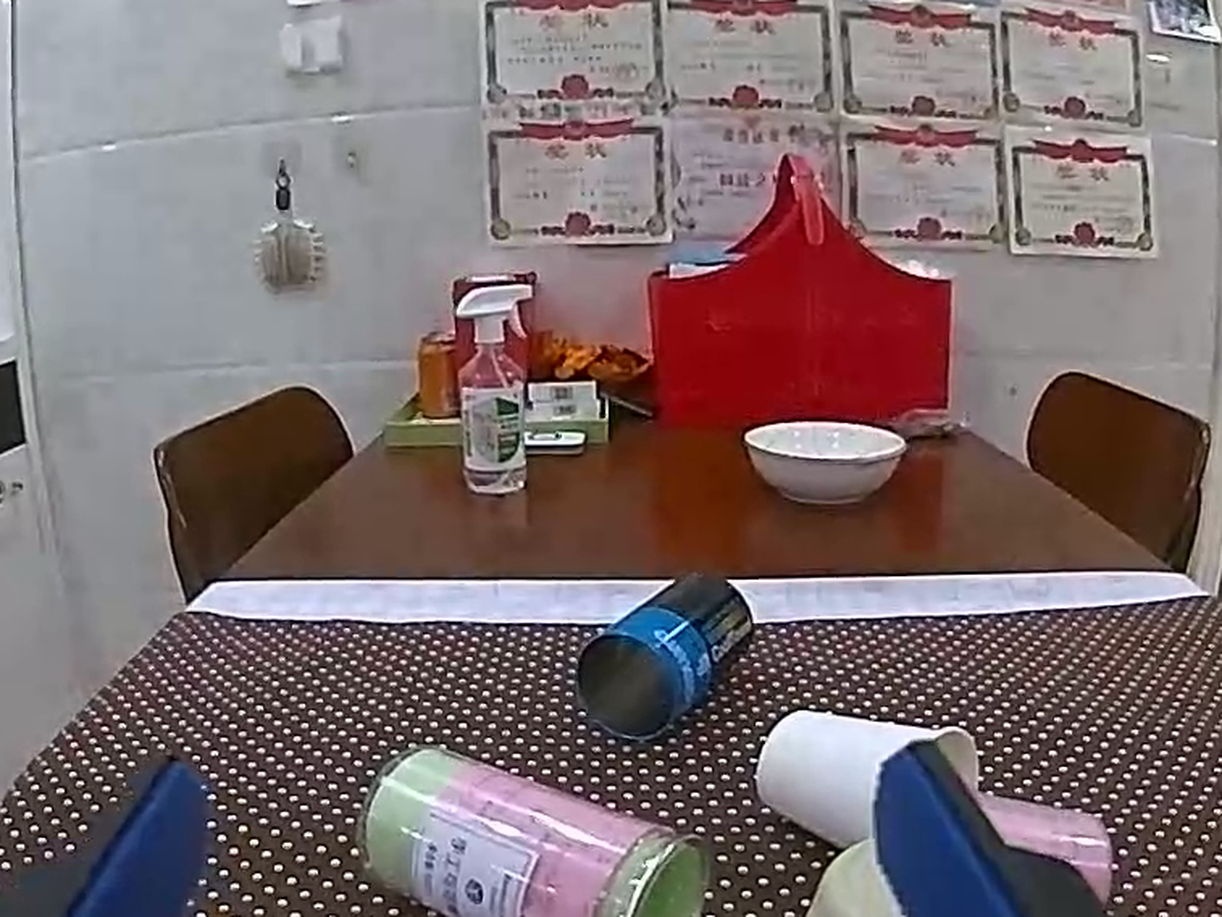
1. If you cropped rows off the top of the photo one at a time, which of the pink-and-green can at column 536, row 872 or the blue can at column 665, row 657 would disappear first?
the blue can
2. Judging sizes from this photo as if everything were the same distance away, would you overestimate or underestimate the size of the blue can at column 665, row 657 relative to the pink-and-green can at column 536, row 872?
underestimate
